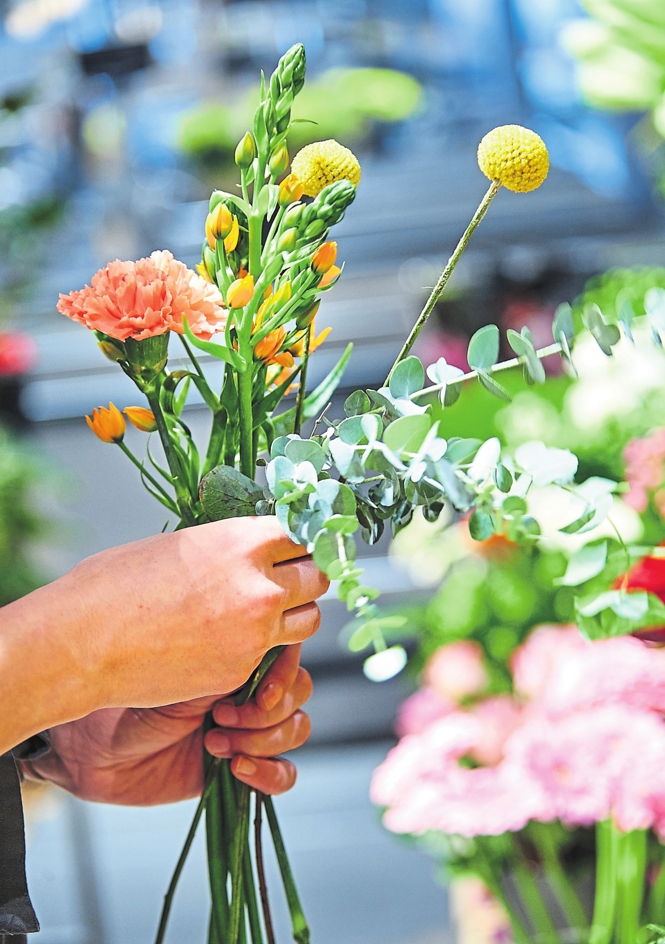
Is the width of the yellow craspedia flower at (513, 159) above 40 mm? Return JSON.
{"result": false}
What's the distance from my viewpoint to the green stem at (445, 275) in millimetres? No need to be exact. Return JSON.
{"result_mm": 466}
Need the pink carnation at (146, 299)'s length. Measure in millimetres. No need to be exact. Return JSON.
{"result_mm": 62}
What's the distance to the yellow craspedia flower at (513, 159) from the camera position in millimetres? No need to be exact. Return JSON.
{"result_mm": 460}
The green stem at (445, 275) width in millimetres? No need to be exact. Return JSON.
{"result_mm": 3}
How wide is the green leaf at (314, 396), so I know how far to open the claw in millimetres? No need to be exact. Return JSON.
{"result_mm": 8}
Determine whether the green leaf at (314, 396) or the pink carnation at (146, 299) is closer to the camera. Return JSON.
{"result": "pink carnation"}
